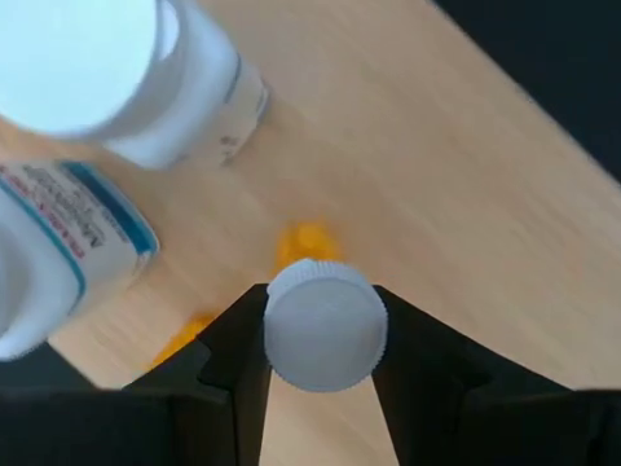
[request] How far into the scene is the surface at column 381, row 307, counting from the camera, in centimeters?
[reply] Depth: 9.0 cm.
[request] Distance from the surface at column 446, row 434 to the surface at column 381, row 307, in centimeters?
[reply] I get 2.9 cm.
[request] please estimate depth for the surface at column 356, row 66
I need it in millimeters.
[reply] About 145 mm.
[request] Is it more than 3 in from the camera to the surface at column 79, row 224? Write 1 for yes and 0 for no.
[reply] 1
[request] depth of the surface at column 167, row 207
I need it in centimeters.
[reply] Its depth is about 15.7 cm.
